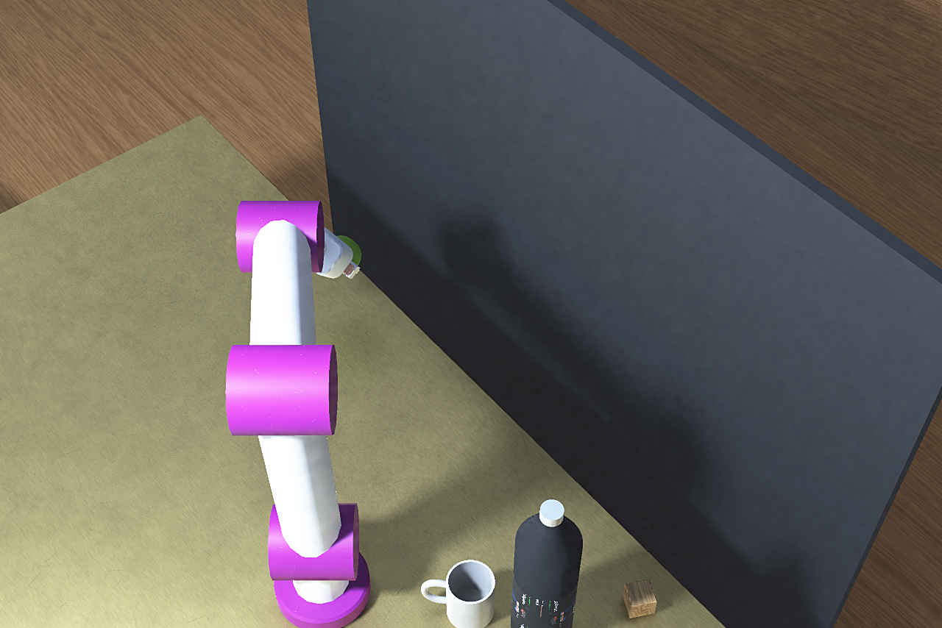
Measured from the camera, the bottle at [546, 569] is 1.66 meters away.
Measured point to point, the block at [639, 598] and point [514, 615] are 0.18 meters apart.
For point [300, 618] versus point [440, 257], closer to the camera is point [300, 618].
